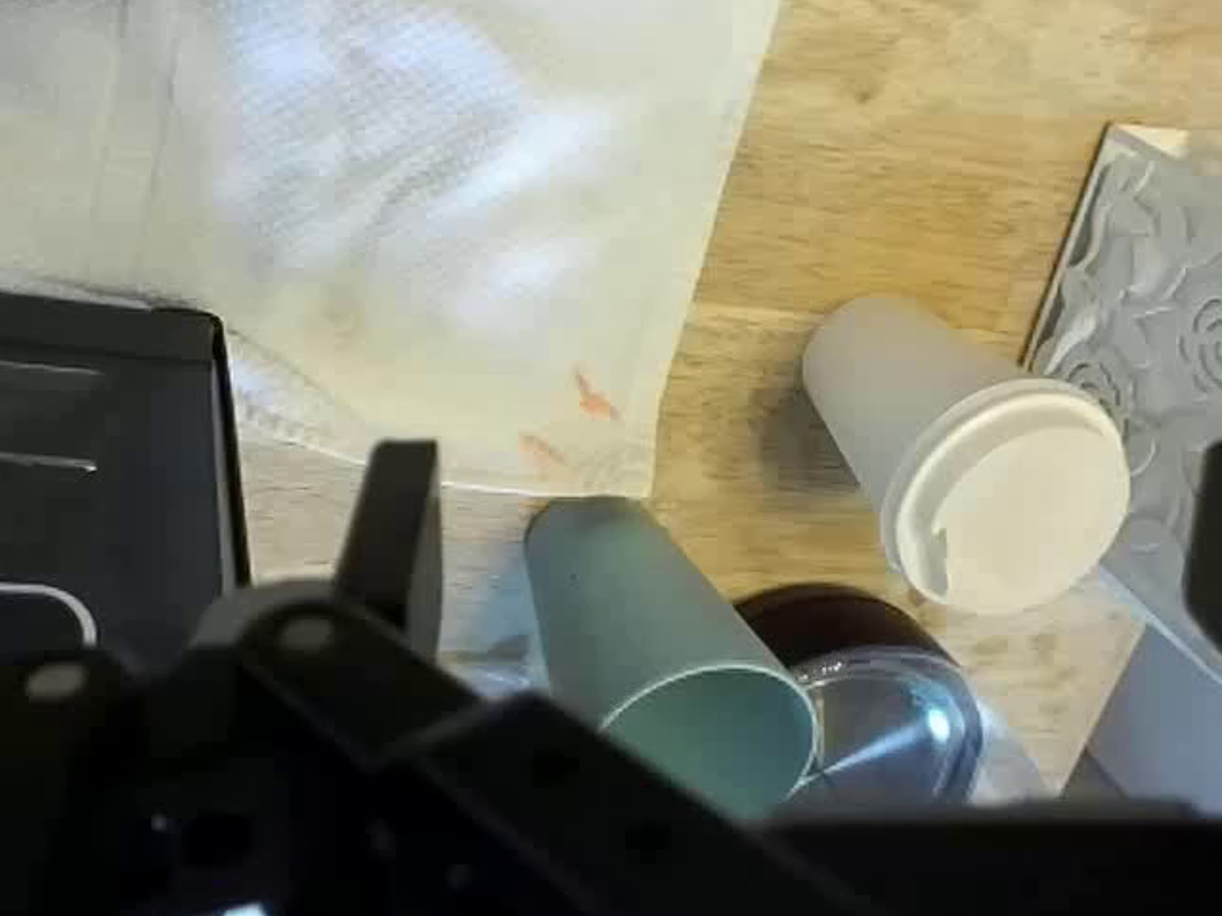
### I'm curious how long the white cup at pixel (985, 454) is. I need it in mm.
118 mm end to end.

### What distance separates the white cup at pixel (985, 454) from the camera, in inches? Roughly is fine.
18 in from the camera.

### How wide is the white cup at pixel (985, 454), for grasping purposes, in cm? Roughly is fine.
It measures about 8 cm.

